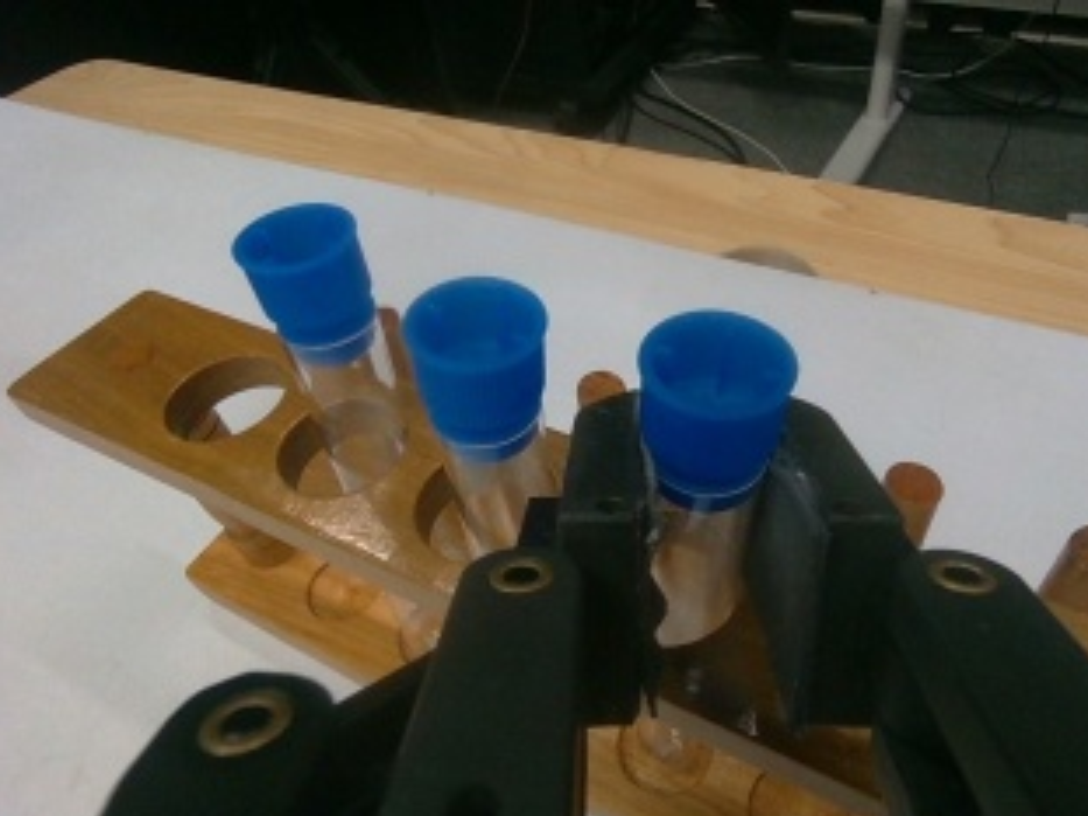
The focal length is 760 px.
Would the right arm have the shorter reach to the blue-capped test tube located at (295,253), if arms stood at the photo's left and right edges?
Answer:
no
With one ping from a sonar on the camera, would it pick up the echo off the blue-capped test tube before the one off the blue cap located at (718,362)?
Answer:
no
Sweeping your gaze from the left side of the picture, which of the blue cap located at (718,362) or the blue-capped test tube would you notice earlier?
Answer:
the blue-capped test tube
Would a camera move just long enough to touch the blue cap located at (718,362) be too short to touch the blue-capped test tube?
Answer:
yes
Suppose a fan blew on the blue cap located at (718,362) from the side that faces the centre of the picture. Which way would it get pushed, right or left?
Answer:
right
